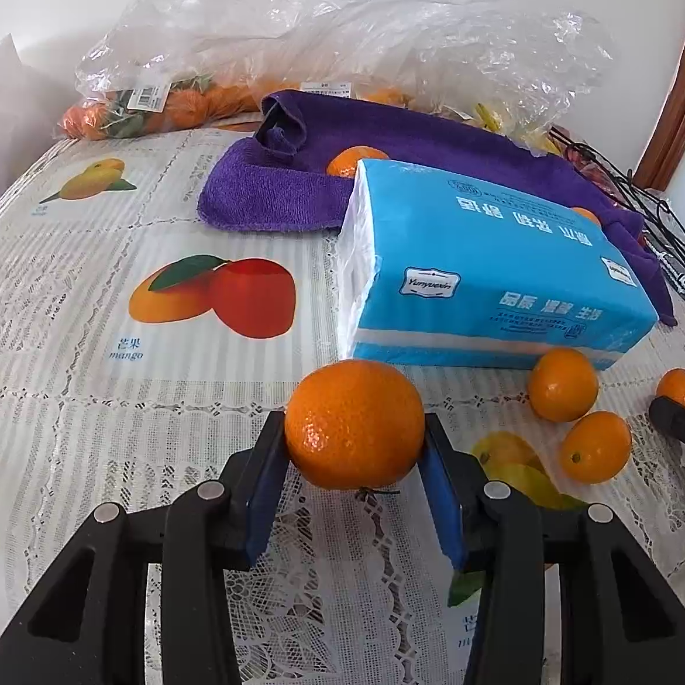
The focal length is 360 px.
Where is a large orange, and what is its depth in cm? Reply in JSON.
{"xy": [353, 424], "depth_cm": 9.0}
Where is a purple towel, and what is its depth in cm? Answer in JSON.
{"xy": [272, 182], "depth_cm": 17.5}
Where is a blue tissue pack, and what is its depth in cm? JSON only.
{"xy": [454, 269], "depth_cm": 11.4}
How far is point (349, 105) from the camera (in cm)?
31.2
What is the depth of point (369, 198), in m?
0.132
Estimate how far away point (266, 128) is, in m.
0.241
